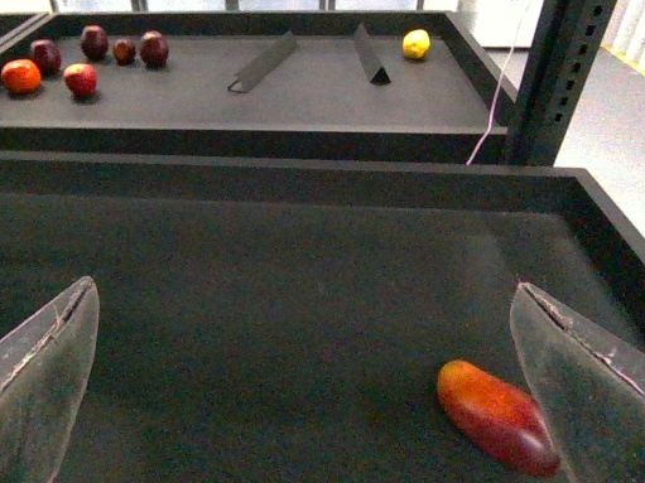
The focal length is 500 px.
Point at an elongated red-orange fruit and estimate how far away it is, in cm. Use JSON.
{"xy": [496, 416], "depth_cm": 46.5}
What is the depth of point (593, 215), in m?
0.70
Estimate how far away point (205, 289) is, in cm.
66.6
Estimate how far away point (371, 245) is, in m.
0.73
